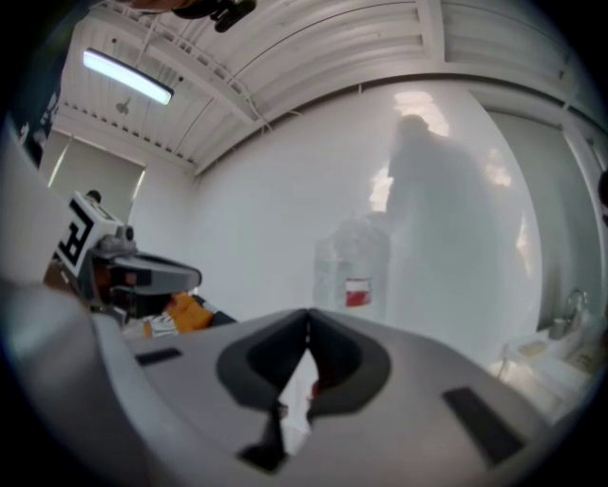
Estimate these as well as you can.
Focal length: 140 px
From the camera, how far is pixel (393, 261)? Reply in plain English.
Seen from the camera, pixel (393, 261) lies at a depth of 64.1 centimeters.
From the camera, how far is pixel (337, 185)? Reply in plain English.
Seen from the camera, pixel (337, 185) lies at a depth of 87.9 centimeters.
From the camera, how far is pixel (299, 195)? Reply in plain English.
Seen from the camera, pixel (299, 195) lies at a depth of 101.3 centimeters.
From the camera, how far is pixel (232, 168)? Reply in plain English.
Seen from the camera, pixel (232, 168) lies at a depth of 170.8 centimeters.
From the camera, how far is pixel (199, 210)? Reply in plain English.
Seen from the camera, pixel (199, 210) lies at a depth of 200.9 centimeters.
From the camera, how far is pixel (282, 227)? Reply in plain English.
Seen from the camera, pixel (282, 227) lies at a depth of 103.0 centimeters.
